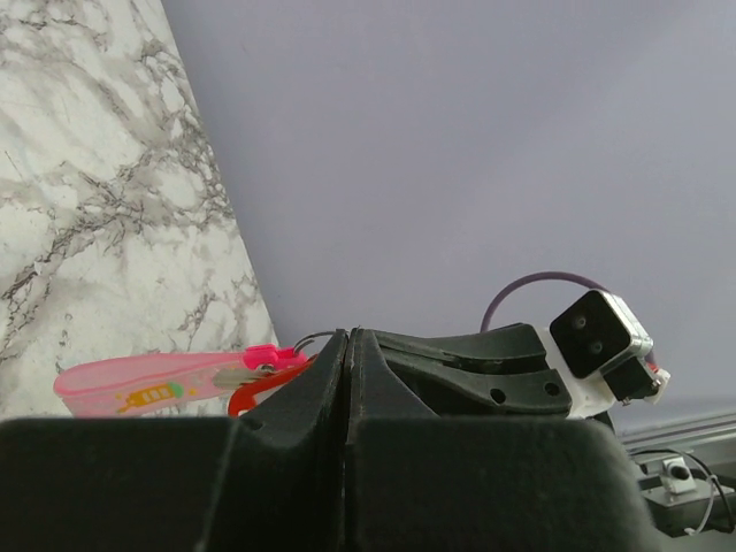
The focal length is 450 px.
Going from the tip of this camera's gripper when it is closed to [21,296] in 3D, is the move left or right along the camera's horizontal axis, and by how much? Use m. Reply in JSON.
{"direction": "left", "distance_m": 0.201}

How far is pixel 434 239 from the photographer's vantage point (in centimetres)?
70.1

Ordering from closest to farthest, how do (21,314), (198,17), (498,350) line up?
(498,350), (21,314), (198,17)

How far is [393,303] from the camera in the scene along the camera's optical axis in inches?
28.90

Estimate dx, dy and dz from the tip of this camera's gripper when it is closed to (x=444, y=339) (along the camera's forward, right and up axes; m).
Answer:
(0.075, 0.043, -0.010)

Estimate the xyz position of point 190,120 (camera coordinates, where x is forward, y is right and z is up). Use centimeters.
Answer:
(57.0, -23.1, 20.6)

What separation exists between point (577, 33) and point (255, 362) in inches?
25.77

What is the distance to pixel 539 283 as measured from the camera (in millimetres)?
721

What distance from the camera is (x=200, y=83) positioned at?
2.065 feet

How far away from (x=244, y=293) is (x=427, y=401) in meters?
0.454

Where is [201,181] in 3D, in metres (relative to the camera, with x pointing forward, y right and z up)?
(0.563, -0.214, 0.126)

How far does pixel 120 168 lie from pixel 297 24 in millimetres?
354

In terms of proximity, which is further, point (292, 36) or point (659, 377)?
point (292, 36)

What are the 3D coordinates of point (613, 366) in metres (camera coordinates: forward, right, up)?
(0.250, 0.135, -0.047)

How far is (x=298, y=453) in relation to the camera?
0.144 ft

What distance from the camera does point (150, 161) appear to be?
449 millimetres

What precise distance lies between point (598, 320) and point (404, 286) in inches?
18.81

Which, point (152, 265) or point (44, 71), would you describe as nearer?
point (44, 71)

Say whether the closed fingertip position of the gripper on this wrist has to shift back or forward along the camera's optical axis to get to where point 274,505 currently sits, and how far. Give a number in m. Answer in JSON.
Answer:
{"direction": "back", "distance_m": 0.101}

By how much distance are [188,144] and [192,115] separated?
0.058 metres

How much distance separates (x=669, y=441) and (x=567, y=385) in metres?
0.724

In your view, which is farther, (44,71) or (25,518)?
(44,71)

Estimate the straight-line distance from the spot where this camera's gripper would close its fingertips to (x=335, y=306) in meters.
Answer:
0.590

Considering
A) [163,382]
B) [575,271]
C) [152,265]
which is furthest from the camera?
[575,271]

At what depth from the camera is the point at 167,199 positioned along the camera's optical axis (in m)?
0.465

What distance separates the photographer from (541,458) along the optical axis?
32mm

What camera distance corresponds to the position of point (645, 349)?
243 mm
